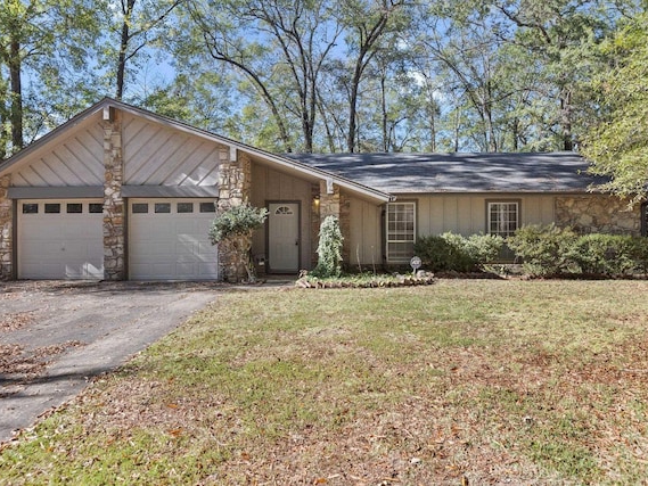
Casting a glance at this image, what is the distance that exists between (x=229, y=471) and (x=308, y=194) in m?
10.2

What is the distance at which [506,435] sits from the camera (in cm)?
292

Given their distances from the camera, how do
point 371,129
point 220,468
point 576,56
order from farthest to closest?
point 371,129, point 576,56, point 220,468

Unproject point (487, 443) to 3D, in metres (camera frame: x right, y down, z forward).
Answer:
(1.12, 1.37, 2.83)

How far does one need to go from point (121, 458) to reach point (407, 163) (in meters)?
13.5

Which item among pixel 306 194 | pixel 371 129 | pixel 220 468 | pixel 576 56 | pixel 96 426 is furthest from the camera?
pixel 371 129

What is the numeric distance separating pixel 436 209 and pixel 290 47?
60.4 feet

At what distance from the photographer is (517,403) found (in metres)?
3.39

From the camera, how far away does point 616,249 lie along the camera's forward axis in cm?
1064

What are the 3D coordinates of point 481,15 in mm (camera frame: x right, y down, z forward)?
(8440, -12232, 22144)

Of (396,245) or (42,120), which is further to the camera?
(42,120)

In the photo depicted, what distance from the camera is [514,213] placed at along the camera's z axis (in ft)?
40.1

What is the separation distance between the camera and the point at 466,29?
23.7 m

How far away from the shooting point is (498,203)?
12.2 m

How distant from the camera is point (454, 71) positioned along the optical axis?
2531 centimetres

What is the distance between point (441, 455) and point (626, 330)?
4.37 meters

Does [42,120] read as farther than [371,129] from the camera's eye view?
No

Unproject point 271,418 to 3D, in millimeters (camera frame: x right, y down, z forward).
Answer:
(-403, 1348, 3162)

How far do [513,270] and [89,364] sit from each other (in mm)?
10485

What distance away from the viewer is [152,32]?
70.9 ft

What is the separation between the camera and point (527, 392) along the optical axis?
3599 mm

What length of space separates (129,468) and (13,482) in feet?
2.09

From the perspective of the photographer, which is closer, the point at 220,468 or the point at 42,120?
the point at 220,468
